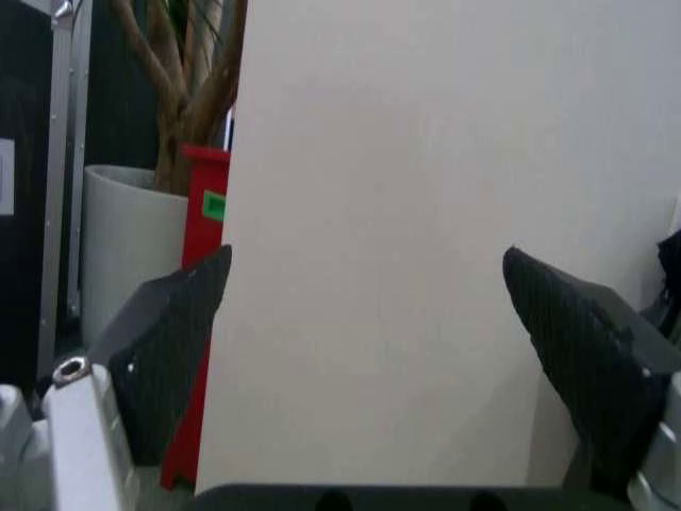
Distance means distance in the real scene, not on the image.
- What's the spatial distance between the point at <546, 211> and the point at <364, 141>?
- about 10 in
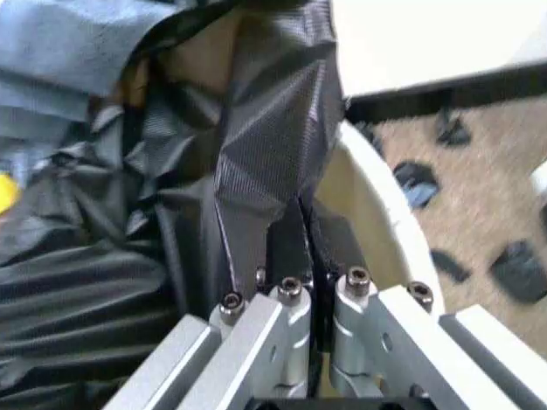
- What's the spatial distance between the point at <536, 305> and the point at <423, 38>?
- about 11 in
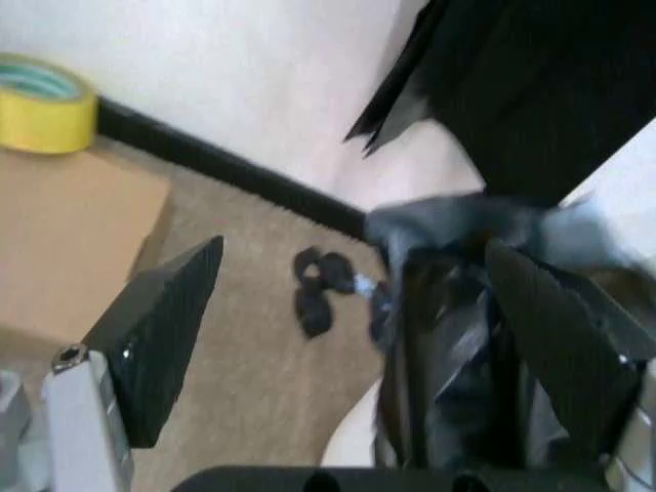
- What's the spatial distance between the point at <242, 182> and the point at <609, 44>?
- about 18 in
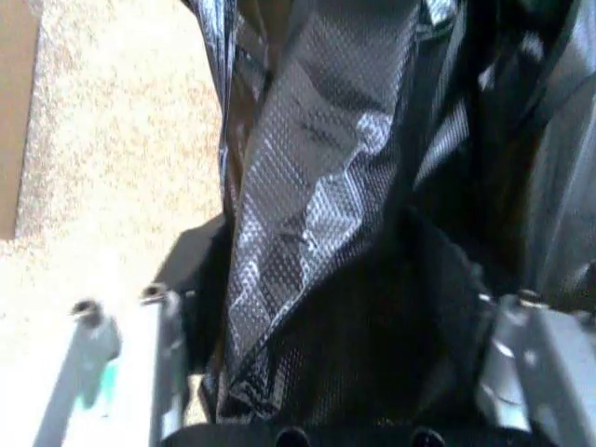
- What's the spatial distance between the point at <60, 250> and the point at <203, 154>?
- about 6 in
